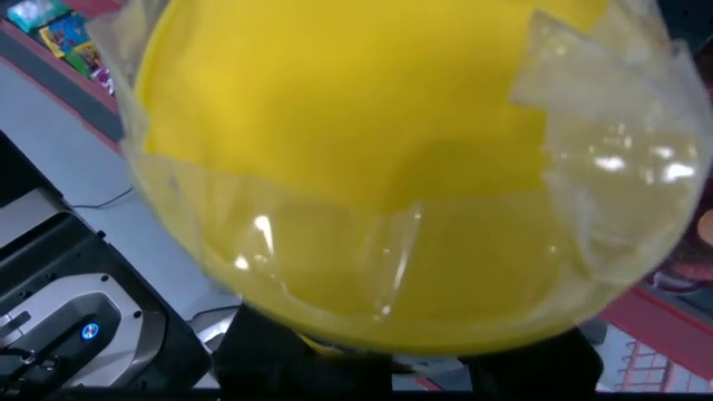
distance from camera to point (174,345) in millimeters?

382 millimeters

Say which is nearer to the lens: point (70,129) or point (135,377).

Point (135,377)

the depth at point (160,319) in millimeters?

380 millimeters

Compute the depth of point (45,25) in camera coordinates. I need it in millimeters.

1098 millimeters

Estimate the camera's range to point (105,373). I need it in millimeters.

357 millimeters

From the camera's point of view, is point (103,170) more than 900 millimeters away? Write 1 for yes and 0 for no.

1

